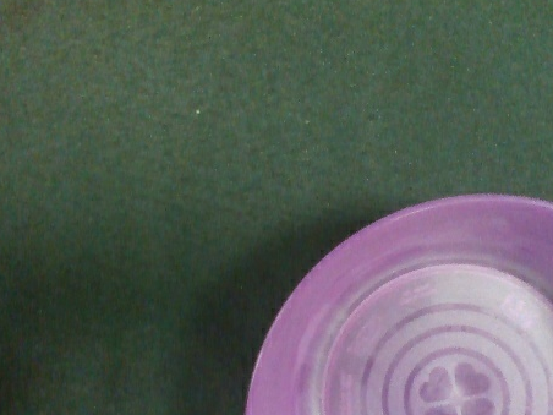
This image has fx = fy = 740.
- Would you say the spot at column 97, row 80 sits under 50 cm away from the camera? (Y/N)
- Y
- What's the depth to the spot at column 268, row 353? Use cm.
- 20.8 cm
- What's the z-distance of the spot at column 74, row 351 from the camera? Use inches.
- 8.9 in
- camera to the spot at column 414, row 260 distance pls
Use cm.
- 21.7 cm
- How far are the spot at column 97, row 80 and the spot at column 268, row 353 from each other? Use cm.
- 9.7 cm
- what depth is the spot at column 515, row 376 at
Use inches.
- 8.4 in
